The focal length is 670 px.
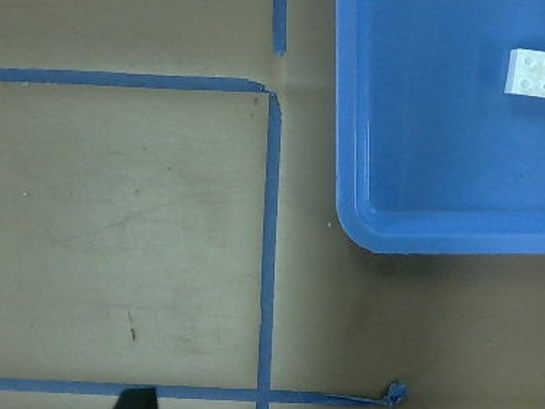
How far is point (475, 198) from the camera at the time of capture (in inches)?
19.67

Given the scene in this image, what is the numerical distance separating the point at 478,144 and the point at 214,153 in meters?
0.198

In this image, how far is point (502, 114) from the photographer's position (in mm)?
486

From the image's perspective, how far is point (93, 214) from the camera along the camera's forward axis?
1.721 ft

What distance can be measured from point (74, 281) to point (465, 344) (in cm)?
30.5

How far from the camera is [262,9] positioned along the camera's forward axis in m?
0.485

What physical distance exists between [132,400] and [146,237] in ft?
1.277

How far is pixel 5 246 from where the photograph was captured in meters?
0.535

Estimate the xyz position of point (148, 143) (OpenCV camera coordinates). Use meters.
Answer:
(-0.093, -0.046, 0.511)

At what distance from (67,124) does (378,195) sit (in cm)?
24.0

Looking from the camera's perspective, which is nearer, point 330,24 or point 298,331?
point 330,24

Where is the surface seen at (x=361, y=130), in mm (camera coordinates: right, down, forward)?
(65, -55, 490)

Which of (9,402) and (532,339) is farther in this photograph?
(9,402)

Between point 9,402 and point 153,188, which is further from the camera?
point 9,402

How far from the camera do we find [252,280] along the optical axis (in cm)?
52.5

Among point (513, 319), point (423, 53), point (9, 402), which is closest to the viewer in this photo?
point (423, 53)

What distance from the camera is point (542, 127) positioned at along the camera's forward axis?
0.486 meters

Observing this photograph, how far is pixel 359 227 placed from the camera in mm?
479

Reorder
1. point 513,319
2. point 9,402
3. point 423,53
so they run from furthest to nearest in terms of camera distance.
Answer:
point 9,402, point 513,319, point 423,53

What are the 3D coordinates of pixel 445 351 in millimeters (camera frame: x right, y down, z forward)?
(134, 114, 525)

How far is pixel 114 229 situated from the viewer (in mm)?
526

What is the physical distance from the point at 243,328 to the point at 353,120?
186 mm

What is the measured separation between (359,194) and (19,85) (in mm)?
266
